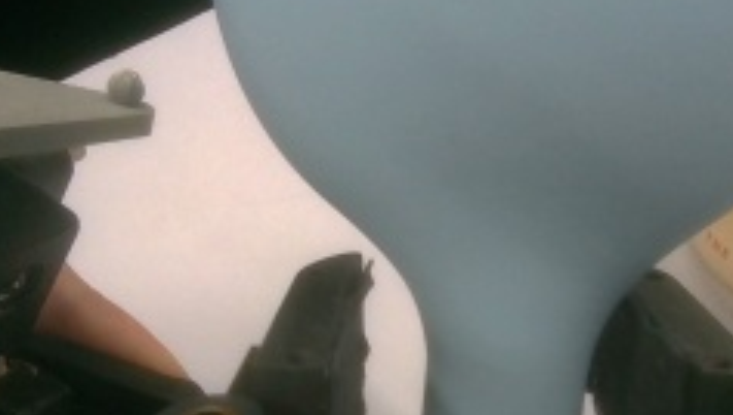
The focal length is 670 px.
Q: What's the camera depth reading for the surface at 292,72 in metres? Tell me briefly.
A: Maybe 0.076 m.
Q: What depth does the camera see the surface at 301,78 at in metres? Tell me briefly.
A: About 0.075 m.
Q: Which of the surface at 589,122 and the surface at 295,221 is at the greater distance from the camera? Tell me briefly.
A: The surface at 295,221 is farther.
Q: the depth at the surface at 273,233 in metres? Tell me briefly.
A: About 0.298 m.
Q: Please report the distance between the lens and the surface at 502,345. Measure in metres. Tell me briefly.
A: 0.077 m or so.
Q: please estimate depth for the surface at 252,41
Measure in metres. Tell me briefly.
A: Close to 0.076 m.
